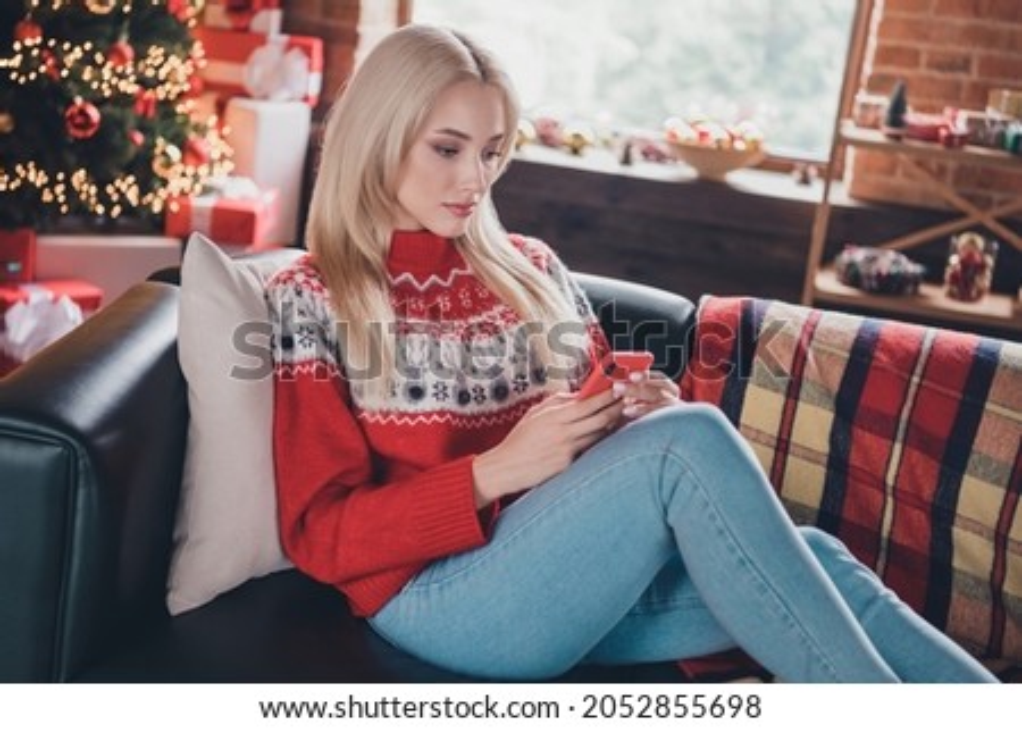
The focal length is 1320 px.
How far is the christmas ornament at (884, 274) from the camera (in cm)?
323.6
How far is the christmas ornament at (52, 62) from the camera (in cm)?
313.5
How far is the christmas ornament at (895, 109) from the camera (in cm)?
317.8
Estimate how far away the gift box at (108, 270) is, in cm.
339.3
